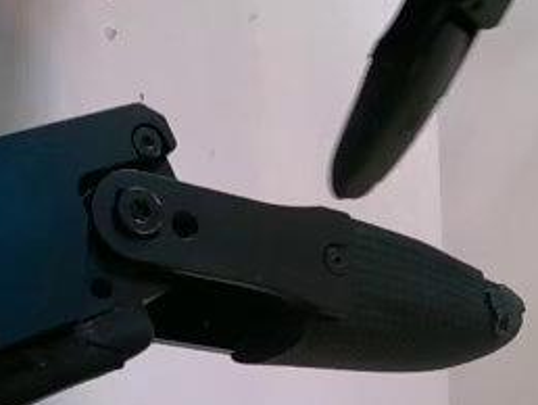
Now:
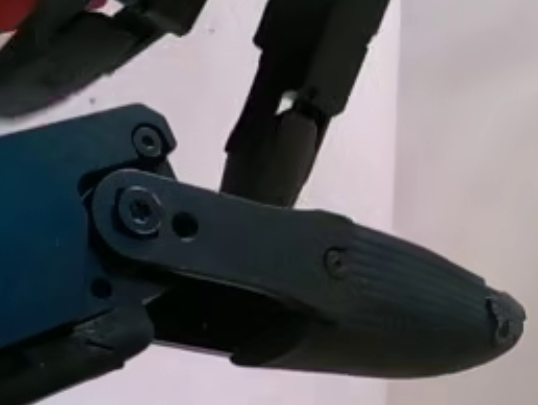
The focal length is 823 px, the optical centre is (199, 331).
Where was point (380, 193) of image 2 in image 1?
[428, 174]
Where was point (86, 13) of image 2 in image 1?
moved
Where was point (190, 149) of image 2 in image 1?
[241, 140]
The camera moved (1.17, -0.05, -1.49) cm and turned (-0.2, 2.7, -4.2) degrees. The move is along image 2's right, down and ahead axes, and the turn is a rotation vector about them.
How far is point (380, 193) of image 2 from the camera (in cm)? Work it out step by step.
In image 1: (428, 174)
Lens distortion: small
Corrected for the turn = (428, 174) rotated by (0.2, -2.7, 4.2) degrees = (398, 189)
Parallax in x = 398 - 380 = 18 px
Pixels from centre = 398 - 199 = 199 px
Depth = (focal length * move right - pixels from centre * move ahead) / parallax = (823 * 1.17 - 199 * (-1.49)) / 18 = (962.91 - (-296.51)) / 18 = 1259.42 / 18 = 70.0 cm
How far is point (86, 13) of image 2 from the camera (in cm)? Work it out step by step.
In image 1: it moved, so can't triangulate
Estimated depth ≈ 21.3 cm
